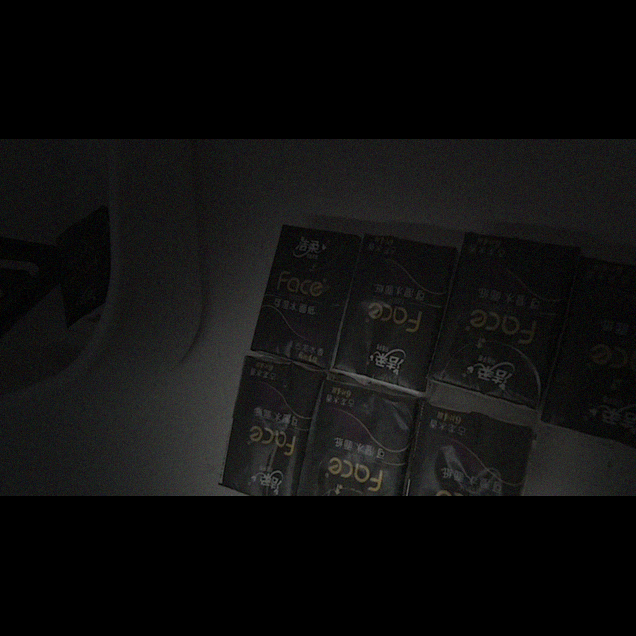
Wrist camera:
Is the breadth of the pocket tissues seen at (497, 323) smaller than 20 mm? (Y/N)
N
